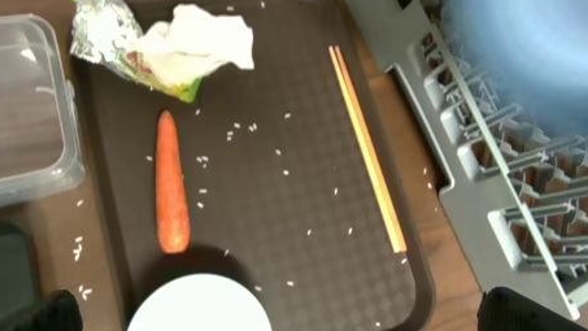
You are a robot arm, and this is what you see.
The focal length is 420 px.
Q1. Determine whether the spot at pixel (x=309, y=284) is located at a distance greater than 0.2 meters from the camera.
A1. Yes

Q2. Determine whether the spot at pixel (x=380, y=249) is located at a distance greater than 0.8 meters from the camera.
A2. No

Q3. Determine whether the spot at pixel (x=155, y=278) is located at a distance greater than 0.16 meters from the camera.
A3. Yes

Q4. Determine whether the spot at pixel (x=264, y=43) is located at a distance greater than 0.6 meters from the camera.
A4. No

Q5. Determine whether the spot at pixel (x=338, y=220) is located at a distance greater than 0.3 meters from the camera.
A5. Yes

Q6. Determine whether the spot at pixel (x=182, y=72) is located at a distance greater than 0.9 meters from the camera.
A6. No

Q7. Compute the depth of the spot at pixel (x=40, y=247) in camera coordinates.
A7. 0.369 meters

